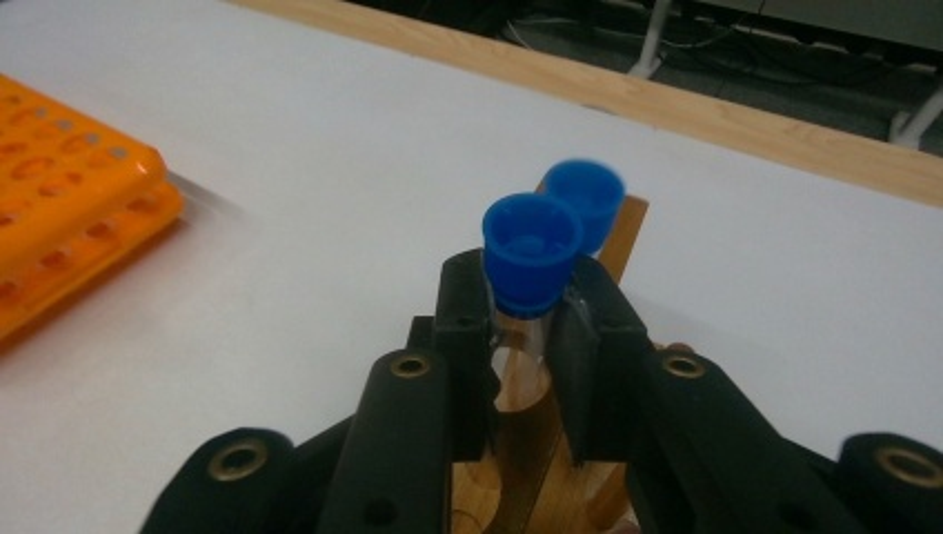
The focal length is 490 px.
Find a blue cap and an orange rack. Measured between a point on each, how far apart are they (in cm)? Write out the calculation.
Blue cap: pixel (532, 228), depth ~ 7.7 cm
Orange rack: pixel (90, 199), depth ~ 21.1 cm
Offset across the image ~ 17.9 cm
Depth offset = 21.1 - 7.7 = 13.4 cm
Distance = sqrt(offset across the image**2 + depth offset**2) = sqrt(17.9**2 + 13.4**2) = 22.4 cm
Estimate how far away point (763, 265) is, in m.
0.247
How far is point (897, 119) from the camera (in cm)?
138.4
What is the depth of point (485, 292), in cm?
7.9
